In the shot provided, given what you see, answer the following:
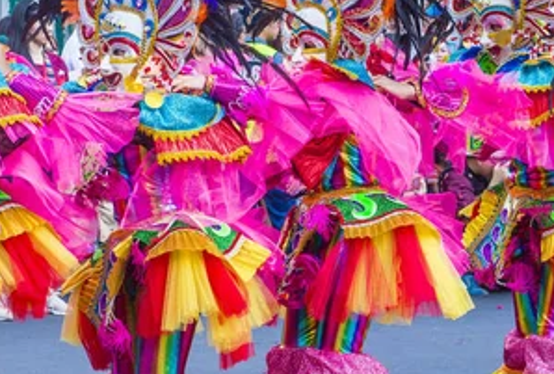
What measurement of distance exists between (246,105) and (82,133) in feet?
1.59

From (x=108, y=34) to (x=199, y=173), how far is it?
0.49 meters

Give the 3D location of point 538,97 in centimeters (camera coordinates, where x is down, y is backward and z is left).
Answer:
(-29, -551, -84)

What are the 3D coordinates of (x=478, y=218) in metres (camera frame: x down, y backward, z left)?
(0.11, -5.85, -0.69)

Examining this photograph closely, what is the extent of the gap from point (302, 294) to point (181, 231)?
0.60 meters

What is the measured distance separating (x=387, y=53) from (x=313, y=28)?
38 centimetres

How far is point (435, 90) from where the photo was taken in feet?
18.1

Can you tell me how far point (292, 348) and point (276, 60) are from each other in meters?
0.92

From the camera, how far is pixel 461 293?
524cm

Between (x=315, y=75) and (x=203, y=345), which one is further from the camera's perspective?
(x=203, y=345)

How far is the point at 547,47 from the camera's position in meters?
5.62

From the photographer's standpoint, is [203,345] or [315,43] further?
[203,345]

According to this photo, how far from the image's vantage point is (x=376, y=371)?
5.32 m

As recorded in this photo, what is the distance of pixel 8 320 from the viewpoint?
10.1m

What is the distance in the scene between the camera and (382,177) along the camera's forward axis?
5.29 m

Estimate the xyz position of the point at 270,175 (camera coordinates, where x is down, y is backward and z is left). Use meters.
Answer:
(-0.03, -5.37, 0.02)

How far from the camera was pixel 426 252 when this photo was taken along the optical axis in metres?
5.23

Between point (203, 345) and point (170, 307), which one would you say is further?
point (203, 345)

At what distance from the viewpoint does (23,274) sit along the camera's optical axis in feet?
16.0

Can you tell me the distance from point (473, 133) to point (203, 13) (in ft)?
3.42

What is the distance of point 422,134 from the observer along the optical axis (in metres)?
5.63
